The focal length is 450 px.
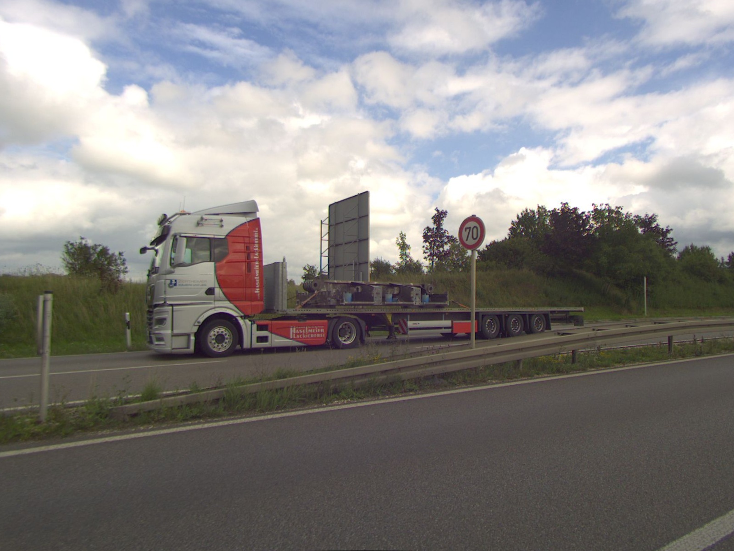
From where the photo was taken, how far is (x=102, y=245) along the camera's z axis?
77.3ft

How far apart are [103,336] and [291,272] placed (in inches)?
307

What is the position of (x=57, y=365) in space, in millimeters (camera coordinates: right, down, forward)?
(-6392, 1780, 9303)

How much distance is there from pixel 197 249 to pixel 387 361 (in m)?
6.35

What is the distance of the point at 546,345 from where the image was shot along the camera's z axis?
344 inches

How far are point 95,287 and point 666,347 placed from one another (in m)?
19.7

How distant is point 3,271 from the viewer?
672 inches

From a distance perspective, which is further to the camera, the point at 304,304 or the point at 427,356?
the point at 304,304

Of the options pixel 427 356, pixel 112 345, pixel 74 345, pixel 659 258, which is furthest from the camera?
pixel 659 258

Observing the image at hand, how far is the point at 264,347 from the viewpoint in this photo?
1262 cm

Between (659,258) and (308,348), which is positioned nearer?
(308,348)

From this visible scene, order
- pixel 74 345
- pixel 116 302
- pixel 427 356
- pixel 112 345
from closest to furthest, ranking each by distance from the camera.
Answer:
pixel 427 356, pixel 112 345, pixel 74 345, pixel 116 302

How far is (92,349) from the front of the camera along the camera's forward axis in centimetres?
1289

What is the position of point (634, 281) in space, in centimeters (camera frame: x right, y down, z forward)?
(2753, 60, 4651)

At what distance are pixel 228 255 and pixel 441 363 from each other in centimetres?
665

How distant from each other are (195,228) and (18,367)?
4527 mm

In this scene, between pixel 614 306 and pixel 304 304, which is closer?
pixel 304 304

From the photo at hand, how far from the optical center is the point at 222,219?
11.5 meters

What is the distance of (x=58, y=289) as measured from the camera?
17.1 m

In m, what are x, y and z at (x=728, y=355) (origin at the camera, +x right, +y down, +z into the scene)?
(8.17, 1.74, 10.20)

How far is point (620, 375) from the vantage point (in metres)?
7.76

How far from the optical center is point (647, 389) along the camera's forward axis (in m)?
6.72

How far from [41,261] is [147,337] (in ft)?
23.1
